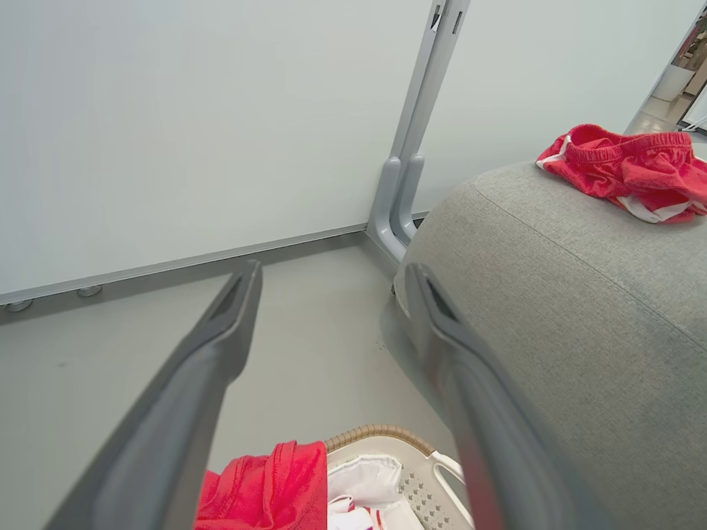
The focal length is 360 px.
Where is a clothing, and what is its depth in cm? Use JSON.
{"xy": [641, 170], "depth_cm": 37.0}
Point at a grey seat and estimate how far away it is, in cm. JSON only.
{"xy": [628, 311], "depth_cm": 33.3}
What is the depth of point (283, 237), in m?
0.720
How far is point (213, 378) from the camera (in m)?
0.077
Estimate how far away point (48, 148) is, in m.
0.432
